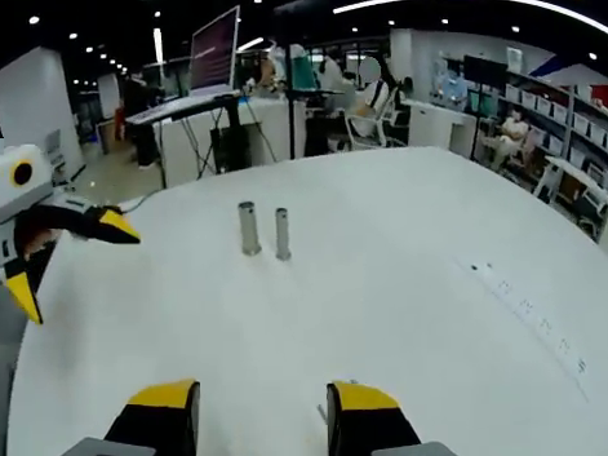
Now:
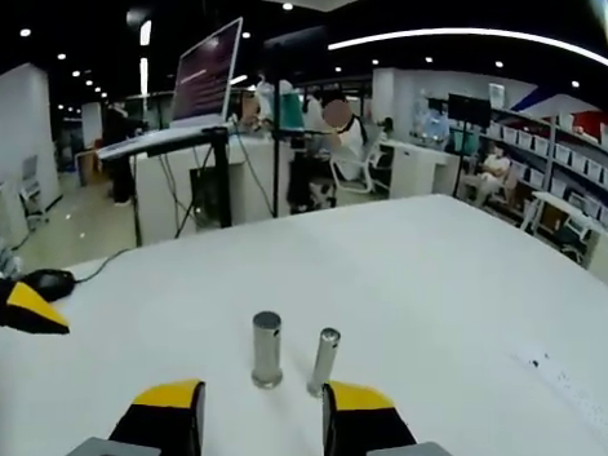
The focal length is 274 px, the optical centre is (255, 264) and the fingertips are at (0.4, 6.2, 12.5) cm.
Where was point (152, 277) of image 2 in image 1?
[182, 209]
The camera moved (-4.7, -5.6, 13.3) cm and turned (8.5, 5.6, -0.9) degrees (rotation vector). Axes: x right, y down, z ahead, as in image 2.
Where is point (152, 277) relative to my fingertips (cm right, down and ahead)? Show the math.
Same point in image 1: (182, 209)
Lens distortion: too large to triangulate
Depth by eye ≈ 34.6 cm
Right of the camera ≈ -13.7 cm
Down from the camera ≈ 1.7 cm
Offset = (right, down, depth) - fingertips = (-13.7, 1.7, 34.6) - (0.4, 6.2, 12.5) = (-14.1, -4.5, 22.1) cm
Would closing now pinch that exact spot? no
